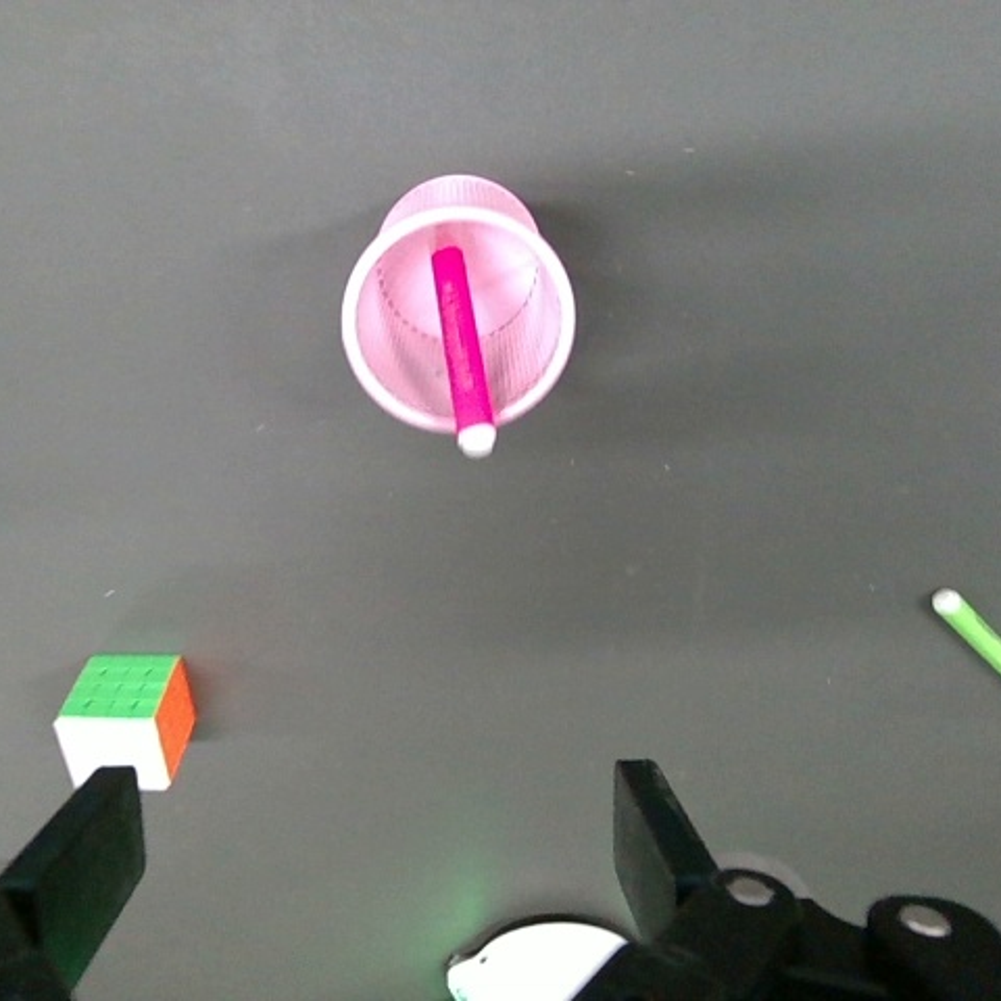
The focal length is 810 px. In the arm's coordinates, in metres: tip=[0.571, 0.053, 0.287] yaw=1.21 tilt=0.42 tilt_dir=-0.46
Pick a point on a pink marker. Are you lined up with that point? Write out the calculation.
Pink marker: at (474, 418)
Spot straight below the gripper: (426, 432)
Error right in the image ≈ 0.020 m
Error up in the image ≈ 0.013 m
Image right, in the arm's axes = (cos(yaw), sin(yaw)) = (cos(1.21), sin(1.21)) = (0.353, 0.936)
Image up, in the arm's axes = (-sin(yaw), cos(yaw)) = (-0.936, 0.353)
Move = error right × image right + error up × image up = 0.020 × (0.353, 0.936) + 0.013 × (-0.936, 0.353) = (-0.005, 0.023) m
New position = tip + move = (0.571, 0.053) + (-0.005, 0.023) = (0.566, 0.076) m
Distance to move = √((-0.005)² + 0.023²) = 0.024 m
Lined up (within 0.02 m)? 0.024 ≥ 0.02, so no
